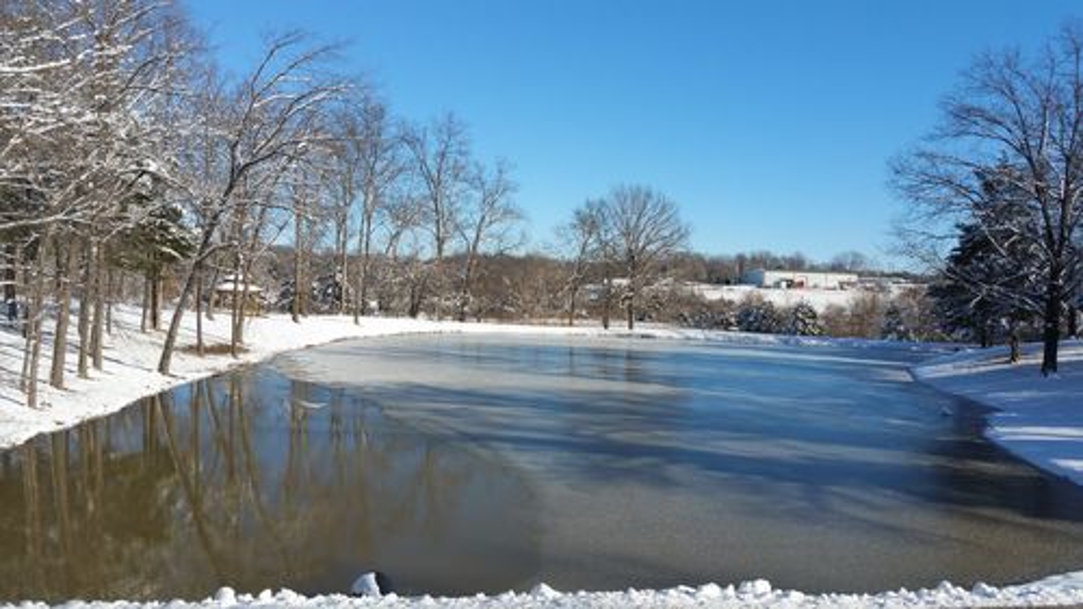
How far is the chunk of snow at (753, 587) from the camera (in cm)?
813.3
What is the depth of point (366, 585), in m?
8.227
